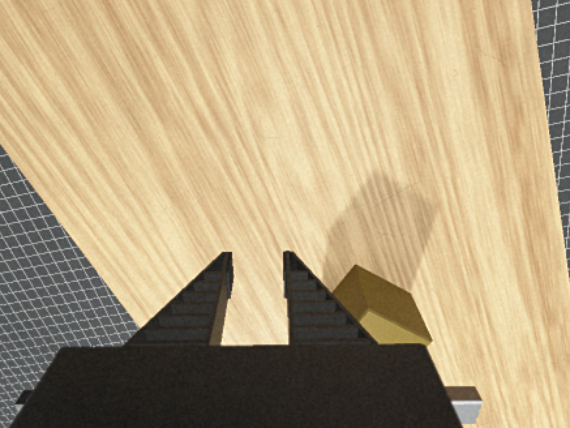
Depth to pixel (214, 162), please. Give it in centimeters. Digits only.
26.1

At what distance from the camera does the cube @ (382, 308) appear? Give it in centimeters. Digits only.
26.0

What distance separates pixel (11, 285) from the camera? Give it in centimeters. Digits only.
30.9

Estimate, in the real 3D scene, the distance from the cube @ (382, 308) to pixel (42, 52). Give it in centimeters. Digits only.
27.1

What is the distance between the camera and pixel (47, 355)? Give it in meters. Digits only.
0.343

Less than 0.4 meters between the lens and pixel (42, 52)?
Yes.

